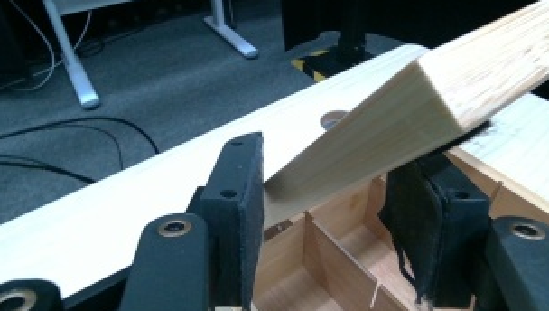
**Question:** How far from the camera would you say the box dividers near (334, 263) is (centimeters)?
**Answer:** 28.0

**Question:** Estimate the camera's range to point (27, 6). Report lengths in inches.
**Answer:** 71.0

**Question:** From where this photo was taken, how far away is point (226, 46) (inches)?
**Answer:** 79.6

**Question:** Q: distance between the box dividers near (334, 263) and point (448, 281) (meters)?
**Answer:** 0.208

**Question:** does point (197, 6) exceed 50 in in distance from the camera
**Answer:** Yes.

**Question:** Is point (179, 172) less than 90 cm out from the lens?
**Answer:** Yes.

